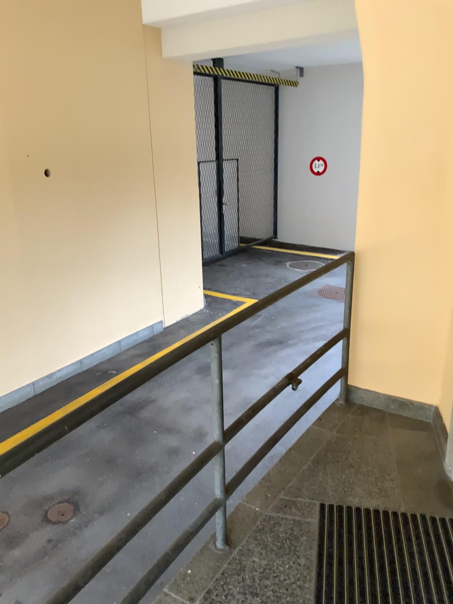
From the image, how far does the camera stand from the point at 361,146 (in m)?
2.68

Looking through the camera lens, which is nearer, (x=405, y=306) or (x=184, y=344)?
(x=184, y=344)

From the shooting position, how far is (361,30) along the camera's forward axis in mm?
2564

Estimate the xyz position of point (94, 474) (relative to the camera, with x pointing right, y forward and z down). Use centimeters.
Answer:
(-101, 385, 138)

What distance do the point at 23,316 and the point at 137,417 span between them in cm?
152

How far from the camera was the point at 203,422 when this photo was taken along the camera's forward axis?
14.9ft

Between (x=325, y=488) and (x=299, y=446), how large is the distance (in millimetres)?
336

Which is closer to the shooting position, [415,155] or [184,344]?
[184,344]

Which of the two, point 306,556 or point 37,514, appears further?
point 37,514

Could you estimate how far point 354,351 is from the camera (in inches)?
119

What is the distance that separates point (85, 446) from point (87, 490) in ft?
2.00

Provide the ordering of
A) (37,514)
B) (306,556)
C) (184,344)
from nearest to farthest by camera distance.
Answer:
(184,344) → (306,556) → (37,514)

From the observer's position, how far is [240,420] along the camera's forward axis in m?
1.98

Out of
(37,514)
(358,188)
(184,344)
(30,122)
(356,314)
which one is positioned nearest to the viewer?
(184,344)

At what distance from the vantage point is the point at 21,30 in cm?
441

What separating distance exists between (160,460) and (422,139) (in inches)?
116

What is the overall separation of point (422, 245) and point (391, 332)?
1.76ft

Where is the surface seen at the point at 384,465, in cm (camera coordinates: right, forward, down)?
(78, 246, 83)

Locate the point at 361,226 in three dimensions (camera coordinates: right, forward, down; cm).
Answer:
(76, 279, -38)

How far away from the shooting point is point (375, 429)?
2771mm

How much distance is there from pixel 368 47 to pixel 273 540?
2372 mm

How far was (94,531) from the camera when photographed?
10.7 ft

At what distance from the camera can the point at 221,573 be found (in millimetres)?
1851
